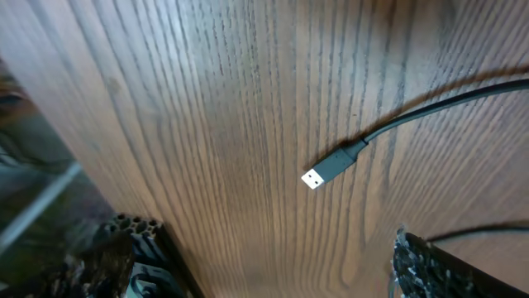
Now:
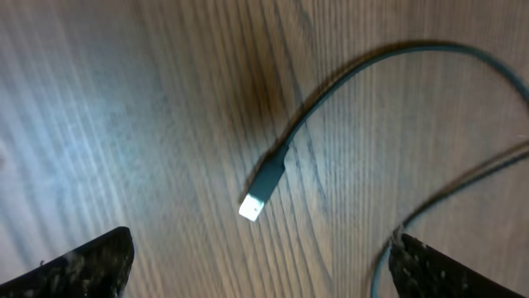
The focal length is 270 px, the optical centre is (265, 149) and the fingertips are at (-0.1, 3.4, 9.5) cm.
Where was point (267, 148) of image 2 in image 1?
[346, 135]
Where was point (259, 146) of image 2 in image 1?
[339, 131]
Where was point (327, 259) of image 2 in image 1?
[369, 230]
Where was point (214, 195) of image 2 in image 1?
[283, 158]
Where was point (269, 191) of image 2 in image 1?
[334, 174]
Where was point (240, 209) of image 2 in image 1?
[303, 176]
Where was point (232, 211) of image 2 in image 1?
[296, 173]
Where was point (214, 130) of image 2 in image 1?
[298, 106]
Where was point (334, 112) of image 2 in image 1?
[435, 121]
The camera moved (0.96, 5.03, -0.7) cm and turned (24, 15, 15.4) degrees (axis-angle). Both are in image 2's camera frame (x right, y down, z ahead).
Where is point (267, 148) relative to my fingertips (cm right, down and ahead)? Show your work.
Same point in image 1: (346, 135)
Lens distortion: small
With the camera's turn undone = (346, 135) rotated by (-24, -15, -15.4) degrees = (284, 238)
Shift in y = 238 − 148 = 90 px
Pixels from centre = 238 − 149 = 89 px
Depth = (focal length × move down − pixels from centre × move ahead) ÷ shift = (270 × 5.03 − 89 × (-0.7)) ÷ 90 = (1358.1 − (-62.3)) ÷ 90 = 1420.4 ÷ 90 = 15.8 cm
Right of the camera = (x − centre x) × depth ÷ focal length = (267 − 265) × 15.8 ÷ 270 = 0.1 cm
Down from the camera = (y − centre y) × depth ÷ focal length = (148 − 149) × 15.8 ÷ 270 = -0.1 cm
Offset = (right, down, depth) − fingertips = (0.1, -0.1, 15.8) − (-0.1, 3.4, 9.5) = (0.2, -3.5, 6.3) cm
Is that point where the fingertips would close? no
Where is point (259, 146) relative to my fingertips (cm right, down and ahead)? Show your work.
Same point in image 1: (339, 131)
Lens distortion: small
With the camera's turn undone = (339, 131) rotated by (-24, -15, -15.4) degrees = (276, 236)
Shift in y = 236 − 146 = 90 px
Pixels from centre = 236 − 149 = 87 px
Depth = (focal length × move down − pixels from centre × move ahead) ÷ shift = (270 × 5.03 − 87 × (-0.7)) ÷ 90 = (1358.1 − (-60.9)) ÷ 90 = 1419 ÷ 90 = 15.8 cm
Right of the camera = (x − centre x) × depth ÷ focal length = (259 − 265) × 15.8 ÷ 270 = -0.4 cm
Down from the camera = (y − centre y) × depth ÷ focal length = (146 − 149) × 15.8 ÷ 270 = -0.2 cm
Offset = (right, down, depth) − fingertips = (-0.4, -0.2, 15.8) − (-0.1, 3.4, 9.5) = (-0.3, -3.6, 6.3) cm
Is that point where the fingertips would close? no
